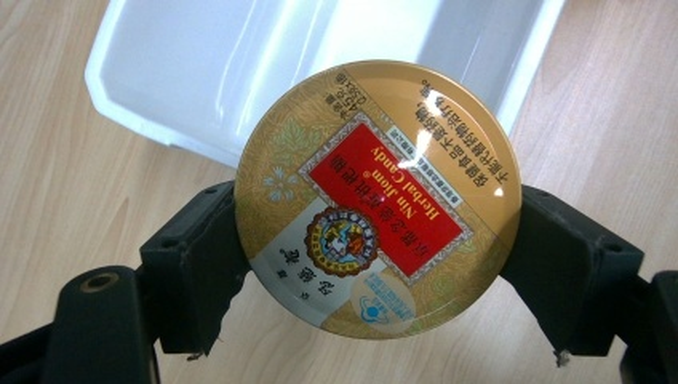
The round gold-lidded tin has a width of 6.8cm.
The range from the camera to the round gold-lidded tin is 8.0cm.
